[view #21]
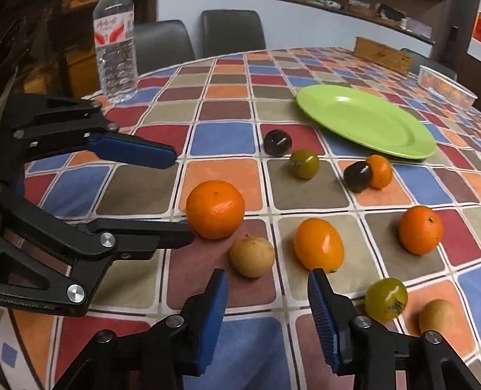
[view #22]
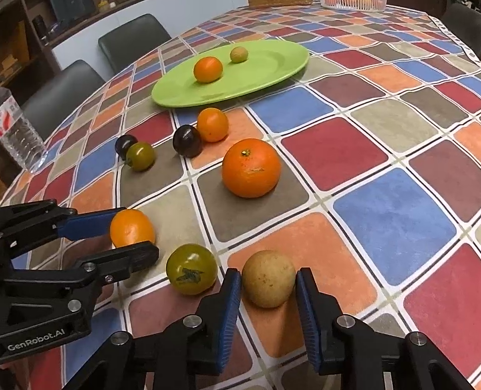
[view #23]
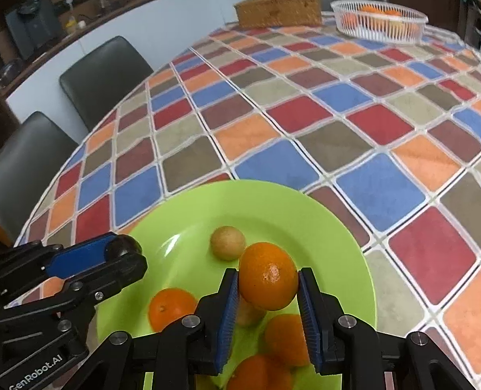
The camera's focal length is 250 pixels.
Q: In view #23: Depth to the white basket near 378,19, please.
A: approximately 400 millimeters
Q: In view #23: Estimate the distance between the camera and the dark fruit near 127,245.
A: approximately 144 millimeters
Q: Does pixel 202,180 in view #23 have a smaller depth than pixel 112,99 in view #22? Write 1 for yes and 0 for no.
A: 1
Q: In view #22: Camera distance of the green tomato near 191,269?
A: approximately 122 millimeters
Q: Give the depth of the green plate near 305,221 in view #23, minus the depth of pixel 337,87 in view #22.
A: -61 millimeters
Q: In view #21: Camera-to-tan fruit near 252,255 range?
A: approximately 136 millimeters
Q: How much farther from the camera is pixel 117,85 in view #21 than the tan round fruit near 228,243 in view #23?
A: 158 millimeters
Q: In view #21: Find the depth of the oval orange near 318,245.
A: approximately 138 millimeters
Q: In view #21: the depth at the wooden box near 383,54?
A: approximately 759 millimeters
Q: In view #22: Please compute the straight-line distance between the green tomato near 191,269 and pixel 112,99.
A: approximately 443 millimeters
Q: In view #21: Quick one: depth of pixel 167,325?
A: approximately 74 millimeters
